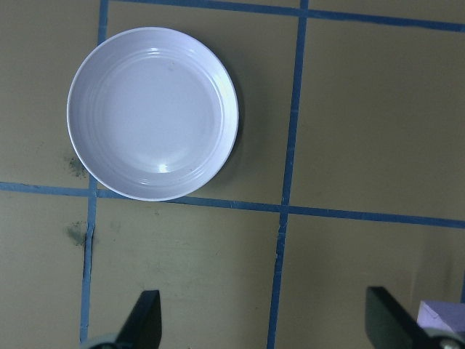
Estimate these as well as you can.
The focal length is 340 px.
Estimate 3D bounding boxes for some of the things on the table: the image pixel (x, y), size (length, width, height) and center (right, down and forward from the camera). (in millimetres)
1. white plate: [152, 114], [191, 191, 23], [-92, -69, 398] mm

